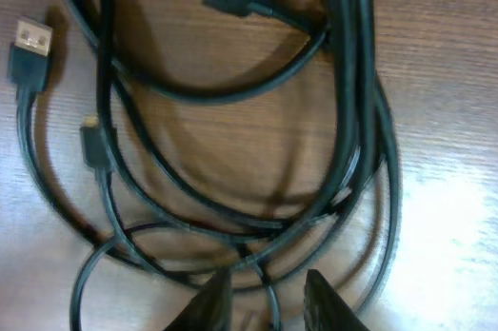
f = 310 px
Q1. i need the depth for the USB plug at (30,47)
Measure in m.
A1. approx. 0.142m

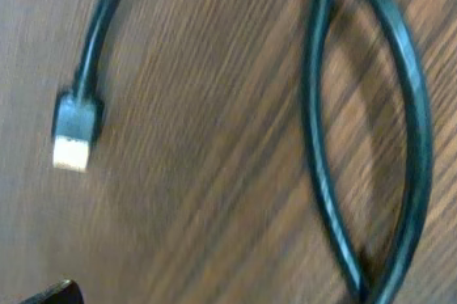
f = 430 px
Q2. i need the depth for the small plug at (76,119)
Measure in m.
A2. approx. 0.154m

